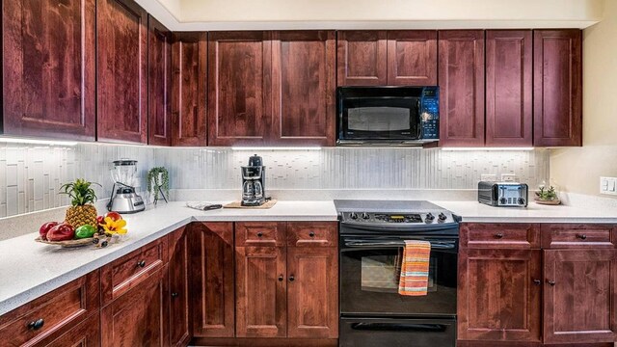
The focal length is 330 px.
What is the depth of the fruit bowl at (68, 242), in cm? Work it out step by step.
Opposite edges: (35, 241), (94, 241)
Physical size ≈ 24.5 cm
Size in the image = 94 − 35 = 59 px
Depth = focal length × physical size / size in the image = 330 × 24.5 / 59 = 137.0 cm
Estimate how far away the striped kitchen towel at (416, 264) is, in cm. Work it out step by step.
Opposite edges: (416, 240), (412, 296)
Physical size ≈ 35.2 cm
Size in the image = √((416 − 412)² + (296 − 240)²) = 56 px
Depth = focal length × physical size / size in the image = 330 × 35.2 / 56 = 207.4 cm
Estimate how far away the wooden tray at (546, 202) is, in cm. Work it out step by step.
Opposite edges: (535, 202), (561, 202)
Physical size ≈ 20.5 cm
Size in the image = 561 − 535 = 26 px
Depth = focal length × physical size / size in the image = 330 × 20.5 / 26 = 260.2 cm
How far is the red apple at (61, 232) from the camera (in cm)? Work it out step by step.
Opposite edges: (46, 234), (74, 230)
Physical size ≈ 11.8 cm
Size in the image = √((74 − 46)² + (234 − 230)²) = 28 px
Depth = focal length × physical size / size in the image = 330 × 11.8 / 28 = 139.1 cm
